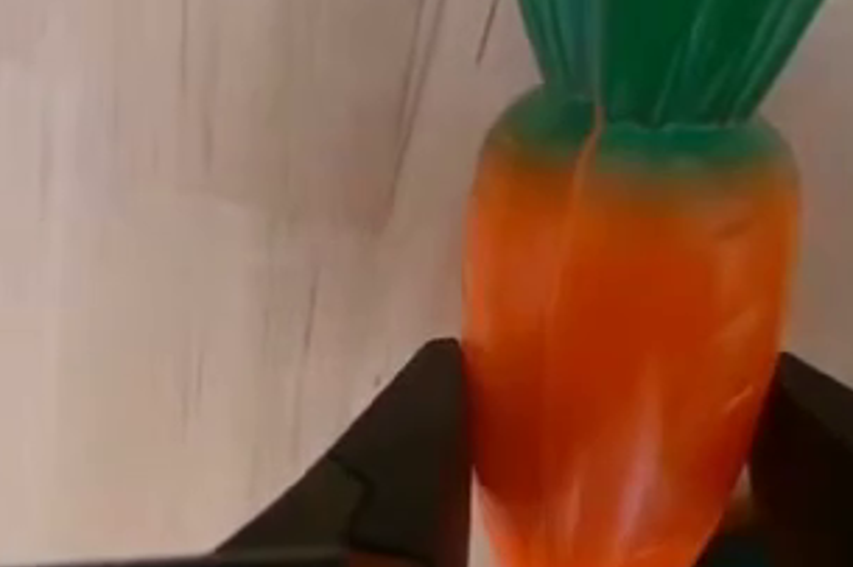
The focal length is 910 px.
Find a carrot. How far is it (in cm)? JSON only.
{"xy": [630, 213], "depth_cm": 8.2}
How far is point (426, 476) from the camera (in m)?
0.073
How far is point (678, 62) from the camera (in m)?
0.082
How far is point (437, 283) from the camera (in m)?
0.126
